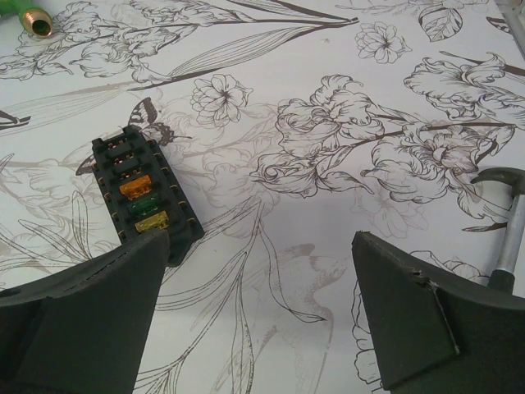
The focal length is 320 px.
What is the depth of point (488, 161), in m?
0.26
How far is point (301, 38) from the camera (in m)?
0.33
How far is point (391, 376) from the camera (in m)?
0.11
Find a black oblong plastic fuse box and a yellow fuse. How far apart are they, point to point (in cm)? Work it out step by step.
Black oblong plastic fuse box: at (144, 197), depth ≈ 20.5 cm
Yellow fuse: at (159, 221), depth ≈ 19.4 cm
Offset in the image plane ≈ 1.9 cm
Depth offset = 20.5 − 19.4 = 1.1 cm
Straight-line distance = √(offset in the image plane² + depth offset²) = √(1.9² + 1.1²) = 2.2 cm
